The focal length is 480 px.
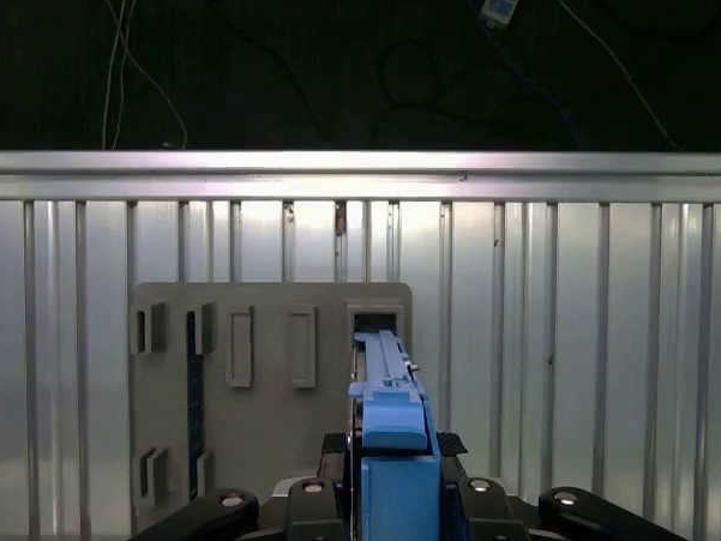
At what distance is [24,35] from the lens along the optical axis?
1.154 metres

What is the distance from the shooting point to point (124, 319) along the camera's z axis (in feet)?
1.189

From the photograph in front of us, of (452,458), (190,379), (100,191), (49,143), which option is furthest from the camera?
(49,143)

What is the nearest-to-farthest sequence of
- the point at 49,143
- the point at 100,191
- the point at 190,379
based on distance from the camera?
the point at 190,379 → the point at 100,191 → the point at 49,143

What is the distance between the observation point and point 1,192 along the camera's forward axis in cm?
35.9

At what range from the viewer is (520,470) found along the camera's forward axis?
36.5 centimetres

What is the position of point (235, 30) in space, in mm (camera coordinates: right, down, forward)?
(-304, -584, 1149)

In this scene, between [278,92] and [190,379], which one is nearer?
[190,379]

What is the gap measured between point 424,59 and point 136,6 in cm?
71.7

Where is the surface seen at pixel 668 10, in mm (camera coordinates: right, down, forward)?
(753, -636, 1157)

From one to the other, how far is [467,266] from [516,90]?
0.951 metres

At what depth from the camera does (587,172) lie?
357 millimetres

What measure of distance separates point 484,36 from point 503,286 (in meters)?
0.996

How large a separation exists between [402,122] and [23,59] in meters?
0.946

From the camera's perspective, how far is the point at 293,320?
1.141 ft

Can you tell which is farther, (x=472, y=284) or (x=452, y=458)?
(x=472, y=284)

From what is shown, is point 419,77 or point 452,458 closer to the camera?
point 452,458

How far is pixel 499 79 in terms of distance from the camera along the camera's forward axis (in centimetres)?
115.3

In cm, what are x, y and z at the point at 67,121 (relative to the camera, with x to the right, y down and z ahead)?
(-71.7, -36.5, 115.0)

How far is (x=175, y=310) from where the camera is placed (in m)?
0.353

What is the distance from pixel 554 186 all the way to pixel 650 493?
0.249 metres

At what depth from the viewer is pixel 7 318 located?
361mm

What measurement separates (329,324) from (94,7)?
1.229 metres
